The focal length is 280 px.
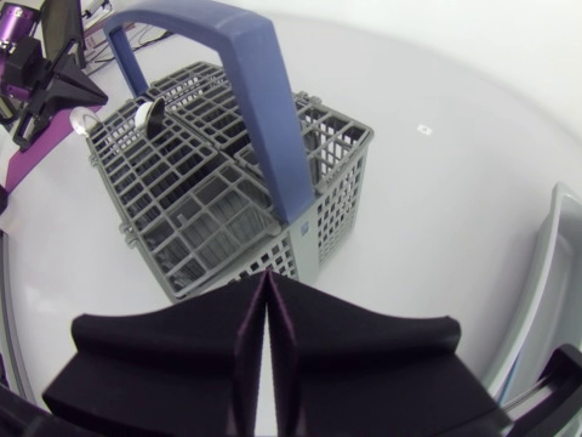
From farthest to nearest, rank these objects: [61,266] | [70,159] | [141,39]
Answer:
[141,39], [70,159], [61,266]

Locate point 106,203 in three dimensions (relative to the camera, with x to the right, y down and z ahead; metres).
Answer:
(-0.255, -0.018, 0.320)

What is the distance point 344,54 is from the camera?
0.463 meters

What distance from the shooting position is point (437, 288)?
0.218 m

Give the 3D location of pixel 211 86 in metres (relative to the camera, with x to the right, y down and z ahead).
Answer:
(-0.068, -0.115, 0.214)

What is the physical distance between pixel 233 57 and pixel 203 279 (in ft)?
0.300

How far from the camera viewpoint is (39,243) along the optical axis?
11.73 inches

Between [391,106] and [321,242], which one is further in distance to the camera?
[391,106]

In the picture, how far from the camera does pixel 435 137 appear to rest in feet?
1.035

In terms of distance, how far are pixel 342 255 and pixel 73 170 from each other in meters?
0.470

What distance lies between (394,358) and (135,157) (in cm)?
19.9

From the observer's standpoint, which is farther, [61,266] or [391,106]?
[391,106]

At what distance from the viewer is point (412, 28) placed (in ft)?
1.468

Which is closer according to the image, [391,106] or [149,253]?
[149,253]

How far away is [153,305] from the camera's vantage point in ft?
0.778

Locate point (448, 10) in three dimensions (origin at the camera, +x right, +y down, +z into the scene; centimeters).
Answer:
(31.8, -39.4, 35.5)

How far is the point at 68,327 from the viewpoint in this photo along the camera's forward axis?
0.224 m

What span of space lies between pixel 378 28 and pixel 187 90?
0.529m

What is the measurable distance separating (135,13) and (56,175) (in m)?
0.474

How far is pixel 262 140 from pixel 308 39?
22.44 inches

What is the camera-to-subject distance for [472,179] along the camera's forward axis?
0.902 feet

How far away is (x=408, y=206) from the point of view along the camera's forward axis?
266mm

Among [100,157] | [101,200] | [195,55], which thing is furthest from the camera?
[195,55]
